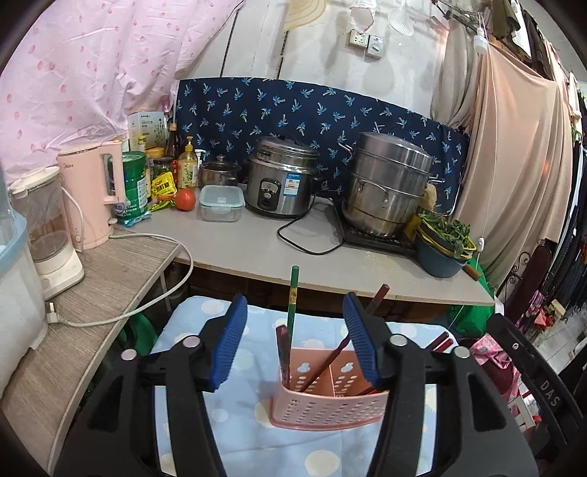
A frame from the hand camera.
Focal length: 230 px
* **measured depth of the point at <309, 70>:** 85.0 centimetres.
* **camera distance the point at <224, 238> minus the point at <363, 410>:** 40.3 centimetres.
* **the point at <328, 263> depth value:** 61.1 centimetres.
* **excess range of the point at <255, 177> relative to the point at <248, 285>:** 15.7 centimetres.
